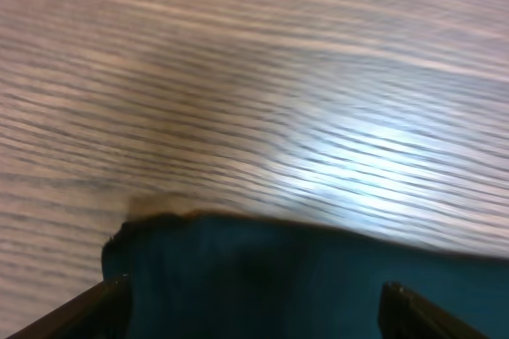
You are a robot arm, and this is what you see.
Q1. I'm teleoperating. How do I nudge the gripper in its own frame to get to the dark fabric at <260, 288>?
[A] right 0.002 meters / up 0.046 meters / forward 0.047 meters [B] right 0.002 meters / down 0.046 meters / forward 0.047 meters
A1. [B]

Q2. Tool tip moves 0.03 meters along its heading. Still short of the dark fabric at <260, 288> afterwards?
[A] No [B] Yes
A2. [B]

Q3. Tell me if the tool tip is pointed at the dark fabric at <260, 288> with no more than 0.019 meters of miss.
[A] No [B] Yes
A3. [A]

